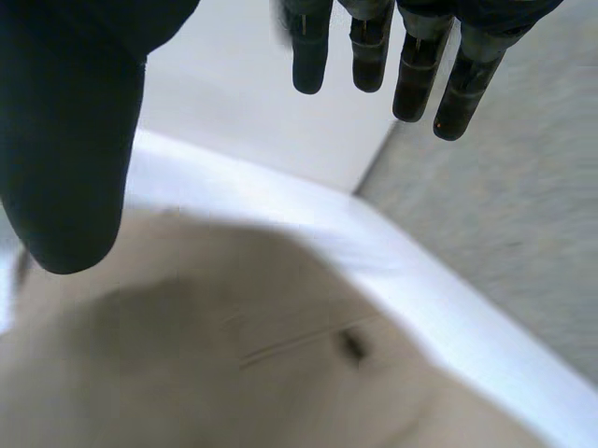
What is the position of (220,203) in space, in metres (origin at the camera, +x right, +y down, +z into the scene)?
(-0.089, -0.022, 0.441)

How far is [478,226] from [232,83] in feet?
1.622

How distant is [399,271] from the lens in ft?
1.764

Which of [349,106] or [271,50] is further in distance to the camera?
[349,106]

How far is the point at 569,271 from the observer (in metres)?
0.540

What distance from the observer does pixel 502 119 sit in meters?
0.653

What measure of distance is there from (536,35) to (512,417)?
62.6 cm

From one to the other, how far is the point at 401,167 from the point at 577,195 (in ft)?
1.095

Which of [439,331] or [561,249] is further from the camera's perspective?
[561,249]

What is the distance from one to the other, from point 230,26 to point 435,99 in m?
0.448

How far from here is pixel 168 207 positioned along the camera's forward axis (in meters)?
0.369

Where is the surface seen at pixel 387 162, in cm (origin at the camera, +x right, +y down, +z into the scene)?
(20.9, -13.3, 84.1)

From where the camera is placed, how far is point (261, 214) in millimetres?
472

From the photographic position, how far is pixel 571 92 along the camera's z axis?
578mm

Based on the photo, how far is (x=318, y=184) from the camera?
80.3cm

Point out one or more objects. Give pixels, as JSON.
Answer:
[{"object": "small dark slit", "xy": [353, 345]}, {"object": "shorts", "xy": [234, 373]}]

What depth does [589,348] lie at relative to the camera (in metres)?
0.508

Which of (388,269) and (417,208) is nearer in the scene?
(388,269)
